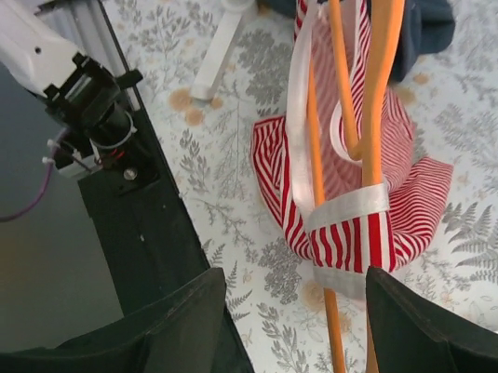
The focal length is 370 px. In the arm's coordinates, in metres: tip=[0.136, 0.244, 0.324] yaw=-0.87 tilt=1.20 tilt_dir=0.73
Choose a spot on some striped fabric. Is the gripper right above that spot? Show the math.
Striped fabric: pixel (379, 225)
Where the gripper would land: (318, 326)
Error right in the image ≈ 0.037 m
Error up in the image ≈ 0.024 m
Image right, in the arm's axes = (cos(yaw), sin(yaw)) = (cos(-0.87), sin(-0.87)) = (0.645, -0.764)
Image up, in the arm's axes = (-sin(yaw), cos(yaw)) = (0.764, 0.645)
Move = error right · image right + error up · image up = 0.037 · (0.645, -0.764) + 0.024 · (0.764, 0.645) = (0.042, -0.013) m
New position = tip + move = (0.136, 0.244) + (0.042, -0.013) = (0.178, 0.231) m
Length of the move = √(0.042² + (-0.013)²) = 0.044 m
Lined up (within 0.02 m)? 0.044 ≥ 0.02, so no
